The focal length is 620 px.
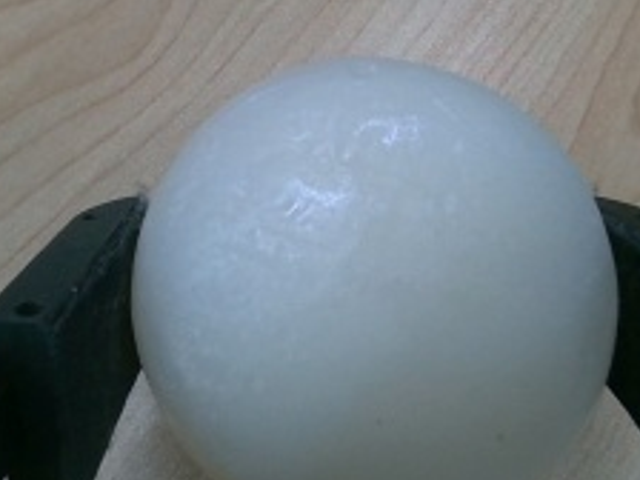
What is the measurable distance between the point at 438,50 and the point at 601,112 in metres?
0.036

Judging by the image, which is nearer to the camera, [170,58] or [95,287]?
[95,287]

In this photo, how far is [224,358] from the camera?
0.231ft

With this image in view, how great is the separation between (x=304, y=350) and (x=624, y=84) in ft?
0.328

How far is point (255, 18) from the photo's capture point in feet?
0.435

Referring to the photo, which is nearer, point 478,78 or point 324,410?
point 324,410

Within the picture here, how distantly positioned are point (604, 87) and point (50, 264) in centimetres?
11.3

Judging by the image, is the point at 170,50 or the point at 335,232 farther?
the point at 170,50

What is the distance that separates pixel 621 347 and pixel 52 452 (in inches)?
2.93

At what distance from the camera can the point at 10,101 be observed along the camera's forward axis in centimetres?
12.8

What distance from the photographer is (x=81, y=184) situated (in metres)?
0.124

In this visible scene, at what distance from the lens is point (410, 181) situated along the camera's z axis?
0.234ft

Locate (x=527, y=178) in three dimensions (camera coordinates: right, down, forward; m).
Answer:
(0.025, -0.008, 0.076)

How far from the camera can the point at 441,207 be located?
71mm

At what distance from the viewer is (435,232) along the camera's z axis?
7.0cm

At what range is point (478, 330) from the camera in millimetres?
69

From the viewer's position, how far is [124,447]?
11.4 cm

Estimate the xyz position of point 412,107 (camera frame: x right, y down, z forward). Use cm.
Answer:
(1.1, -1.6, 7.6)

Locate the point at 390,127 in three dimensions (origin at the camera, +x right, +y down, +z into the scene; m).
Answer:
(0.008, -0.014, 0.074)

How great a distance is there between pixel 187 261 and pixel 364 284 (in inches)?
0.84

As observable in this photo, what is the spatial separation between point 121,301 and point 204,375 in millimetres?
19
